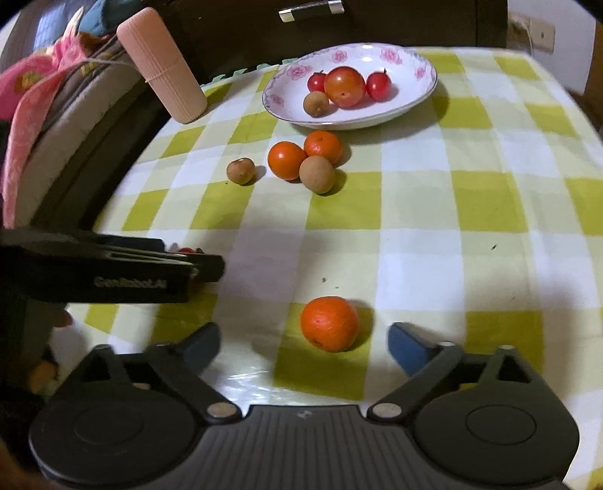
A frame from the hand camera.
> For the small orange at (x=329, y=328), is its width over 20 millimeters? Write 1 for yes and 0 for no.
1
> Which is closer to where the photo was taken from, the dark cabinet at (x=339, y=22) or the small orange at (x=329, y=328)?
Of the dark cabinet at (x=339, y=22) and the small orange at (x=329, y=328), the lower depth value goes to the small orange.
